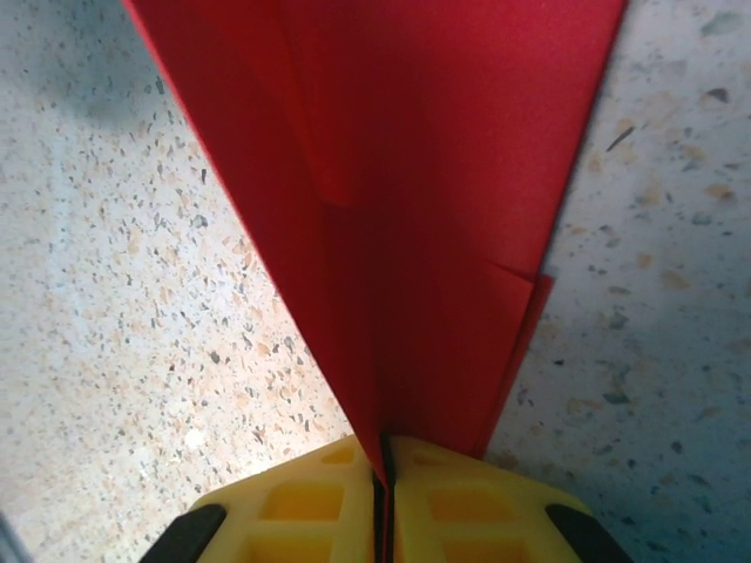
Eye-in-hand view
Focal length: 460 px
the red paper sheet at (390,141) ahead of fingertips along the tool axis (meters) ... 0.014
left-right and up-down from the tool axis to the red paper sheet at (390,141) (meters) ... right: 0.001, up: 0.060
